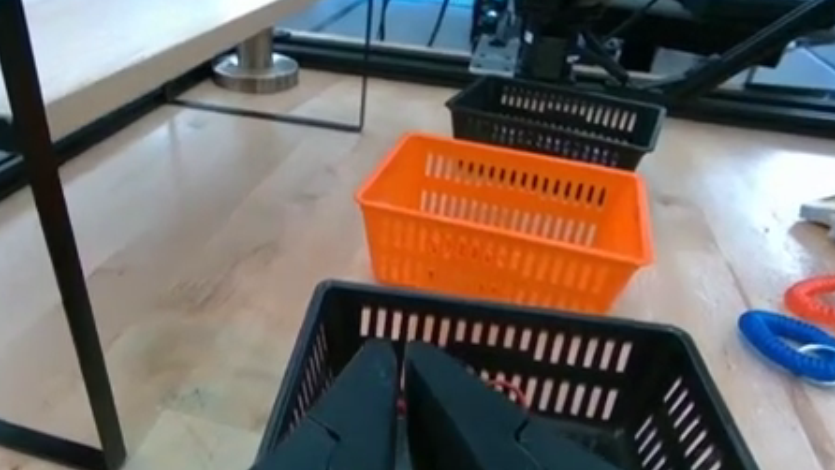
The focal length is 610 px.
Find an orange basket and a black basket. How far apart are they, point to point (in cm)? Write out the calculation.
Orange basket: pixel (454, 193), depth ~ 41.4 cm
Black basket: pixel (532, 126), depth ~ 46.3 cm
Difference across the image ~ 9.0 cm
Depth difference = 46.3 - 41.4 = 4.9 cm
Straight-line distance = sqrt(difference across the image**2 + depth difference**2) = sqrt(9.0**2 + 4.9**2) = 10.2 cm
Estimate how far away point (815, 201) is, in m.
0.456
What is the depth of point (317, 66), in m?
0.737
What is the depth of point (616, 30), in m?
0.883
